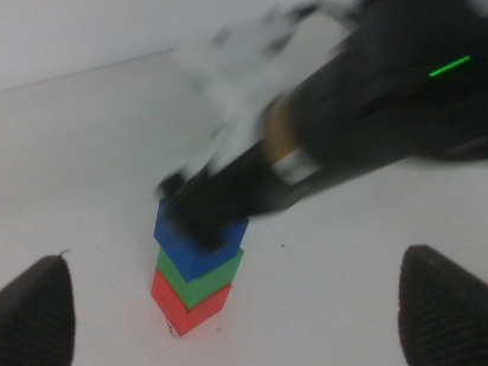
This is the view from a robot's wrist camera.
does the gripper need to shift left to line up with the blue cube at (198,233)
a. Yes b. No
a

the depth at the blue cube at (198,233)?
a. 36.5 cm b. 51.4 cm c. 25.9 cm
a

